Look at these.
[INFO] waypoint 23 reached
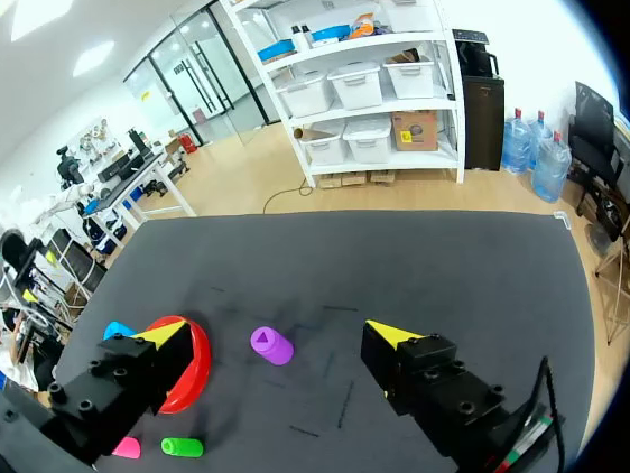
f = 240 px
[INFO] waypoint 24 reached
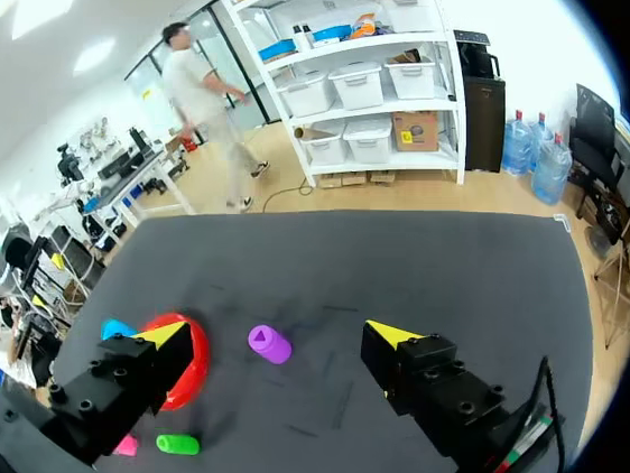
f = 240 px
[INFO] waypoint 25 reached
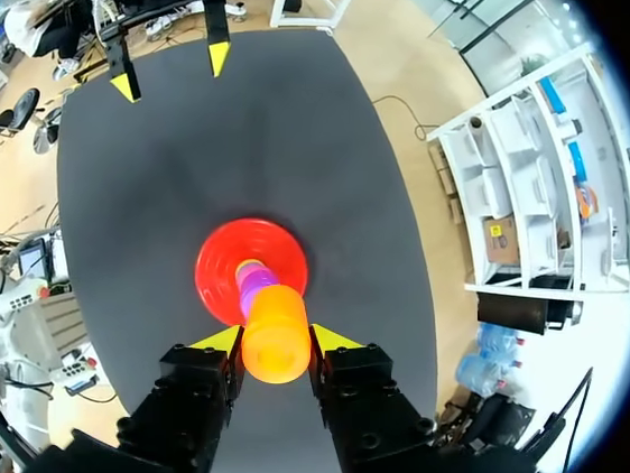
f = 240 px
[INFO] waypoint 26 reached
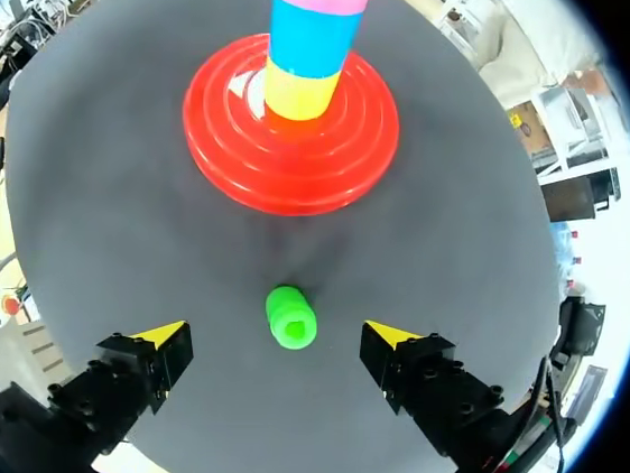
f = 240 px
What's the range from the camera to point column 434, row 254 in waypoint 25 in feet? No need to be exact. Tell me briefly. I'd estimate 5 feet.
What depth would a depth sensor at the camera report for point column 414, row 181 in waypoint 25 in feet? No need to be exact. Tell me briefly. Roughly 5 feet.
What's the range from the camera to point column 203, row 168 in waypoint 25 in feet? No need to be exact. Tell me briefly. The camera is 1 foot from point column 203, row 168 in waypoint 25.
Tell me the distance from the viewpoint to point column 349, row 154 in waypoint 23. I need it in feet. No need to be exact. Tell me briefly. It's 5 feet away.
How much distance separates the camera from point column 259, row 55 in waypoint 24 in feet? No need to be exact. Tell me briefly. I'd estimate 4 feet.
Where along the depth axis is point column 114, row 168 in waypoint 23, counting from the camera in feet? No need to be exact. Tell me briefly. Roughly 5 feet from the viewpoint.
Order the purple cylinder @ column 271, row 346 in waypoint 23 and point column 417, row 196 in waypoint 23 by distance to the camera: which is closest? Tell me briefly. the purple cylinder @ column 271, row 346 in waypoint 23
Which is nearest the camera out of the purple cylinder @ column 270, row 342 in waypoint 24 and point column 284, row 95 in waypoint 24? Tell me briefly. The purple cylinder @ column 270, row 342 in waypoint 24 sits closer.
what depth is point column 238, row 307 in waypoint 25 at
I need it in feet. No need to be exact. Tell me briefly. Roughly 1 foot from the viewpoint.
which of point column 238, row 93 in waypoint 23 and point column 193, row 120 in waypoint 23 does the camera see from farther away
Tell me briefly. Looks like point column 193, row 120 in waypoint 23.
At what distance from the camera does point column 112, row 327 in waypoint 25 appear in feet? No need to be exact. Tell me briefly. Maybe 1 foot.
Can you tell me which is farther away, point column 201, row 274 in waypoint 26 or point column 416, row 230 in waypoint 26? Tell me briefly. Point column 416, row 230 in waypoint 26, by depth.
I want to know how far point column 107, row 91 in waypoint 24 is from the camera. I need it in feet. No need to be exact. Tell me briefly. Depth: 9 feet.
